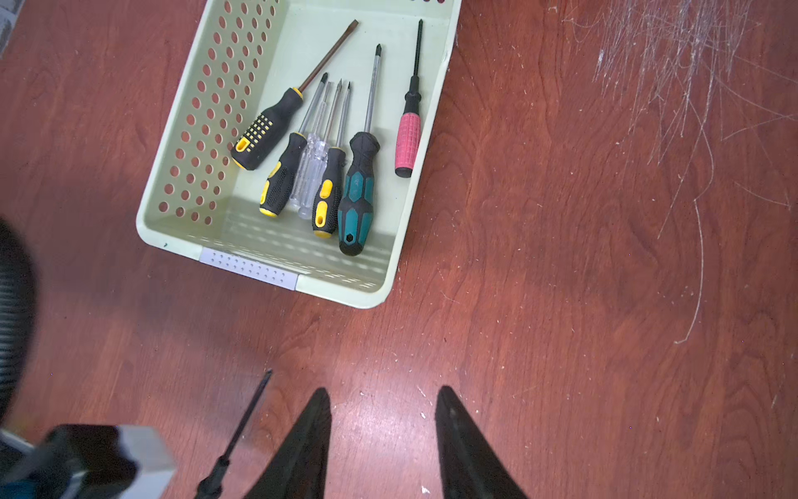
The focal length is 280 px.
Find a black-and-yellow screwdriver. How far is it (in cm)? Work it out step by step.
Location: (267, 130)
Endpoints: (238, 165), (357, 20)
Apparent size = sqrt((357 - 238)^2 + (165 - 20)^2) = 188 px
Physical size ≈ 19.0 cm
Distance = focal length * physical size / apparent size = 280 * 19.0 / 188 = 28.3 cm
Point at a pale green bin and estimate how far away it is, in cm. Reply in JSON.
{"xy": [259, 45], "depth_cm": 29.8}
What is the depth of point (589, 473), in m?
0.225
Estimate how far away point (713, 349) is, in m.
0.224
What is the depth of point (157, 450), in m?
0.141
